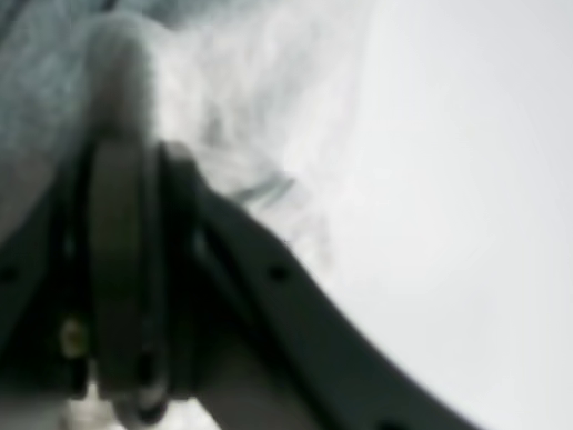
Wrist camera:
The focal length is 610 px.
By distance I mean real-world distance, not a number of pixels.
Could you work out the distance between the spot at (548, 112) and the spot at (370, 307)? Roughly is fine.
~10 cm
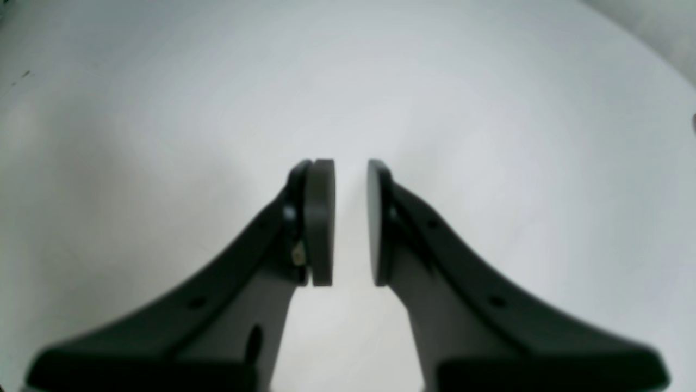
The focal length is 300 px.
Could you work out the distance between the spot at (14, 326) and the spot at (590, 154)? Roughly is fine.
~52 cm
